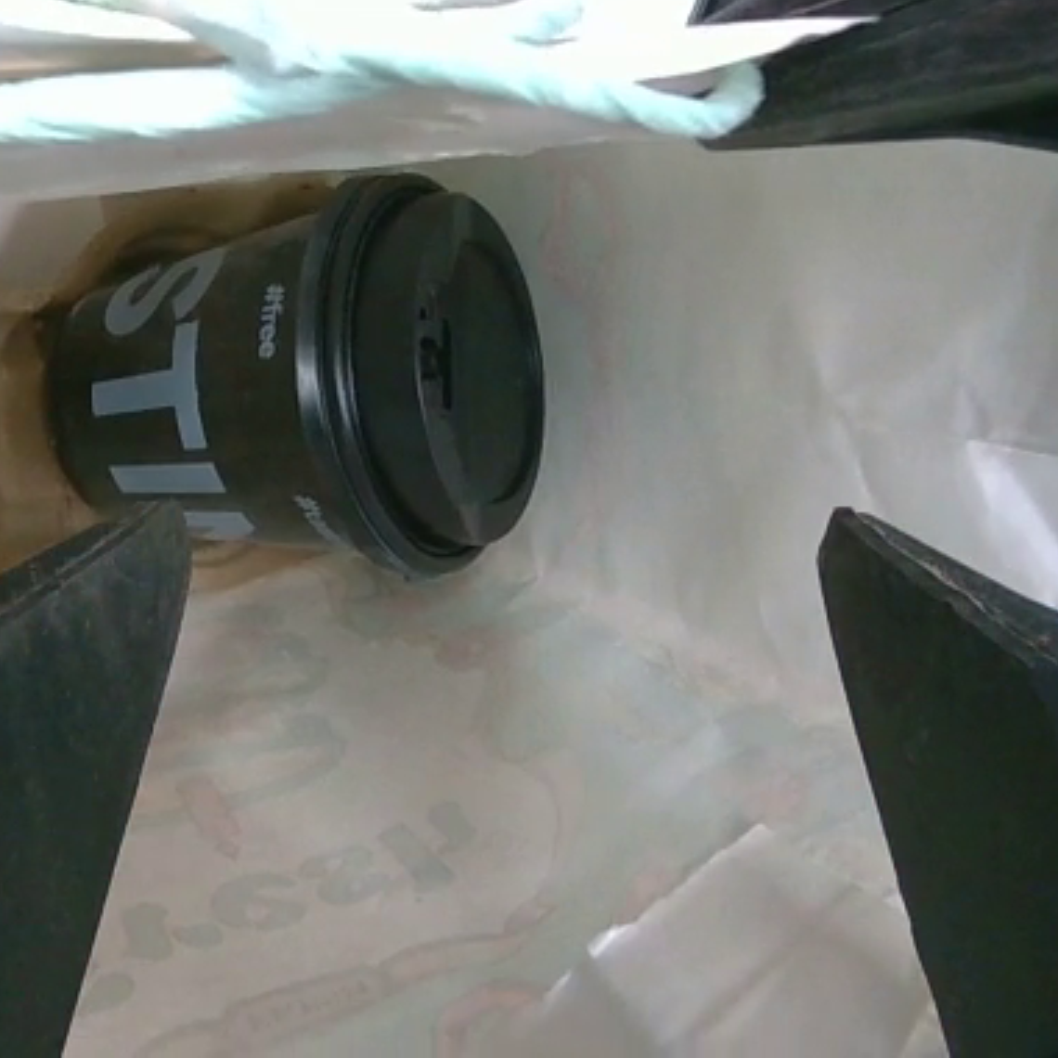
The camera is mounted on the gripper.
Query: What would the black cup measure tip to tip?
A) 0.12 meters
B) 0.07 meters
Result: A) 0.12 meters
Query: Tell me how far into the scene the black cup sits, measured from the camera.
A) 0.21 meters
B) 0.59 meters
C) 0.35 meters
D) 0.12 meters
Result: A) 0.21 meters
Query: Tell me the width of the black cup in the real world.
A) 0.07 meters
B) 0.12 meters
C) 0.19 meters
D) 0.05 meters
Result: A) 0.07 meters
